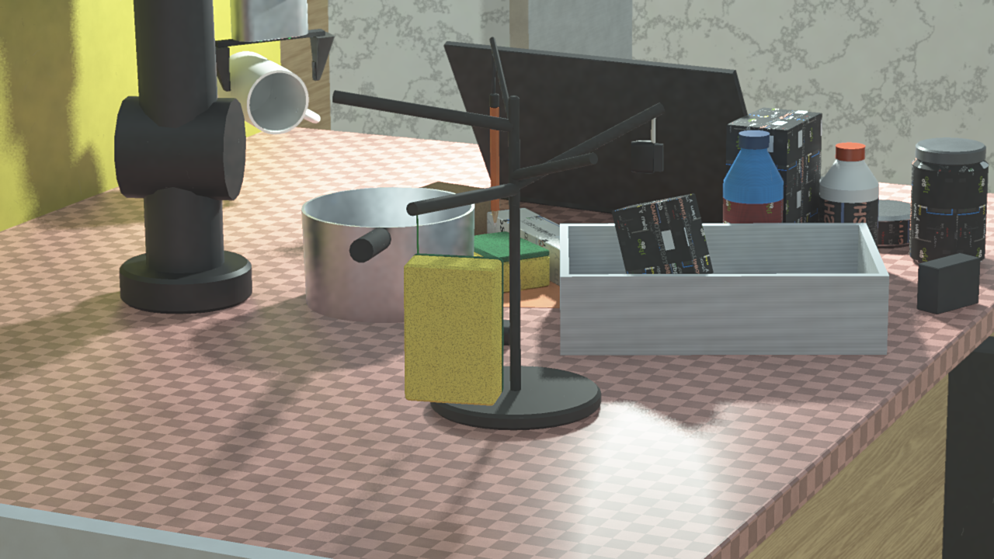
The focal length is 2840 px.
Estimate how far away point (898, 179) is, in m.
5.969
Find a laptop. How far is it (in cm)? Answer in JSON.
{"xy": [596, 104], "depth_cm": 303.6}
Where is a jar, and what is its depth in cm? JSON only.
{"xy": [948, 199], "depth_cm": 288.3}
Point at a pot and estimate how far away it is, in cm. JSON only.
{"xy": [383, 274], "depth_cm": 271.6}
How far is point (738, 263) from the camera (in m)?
2.792
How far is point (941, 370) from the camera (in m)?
2.630
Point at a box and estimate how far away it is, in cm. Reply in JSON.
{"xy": [948, 283], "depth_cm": 274.5}
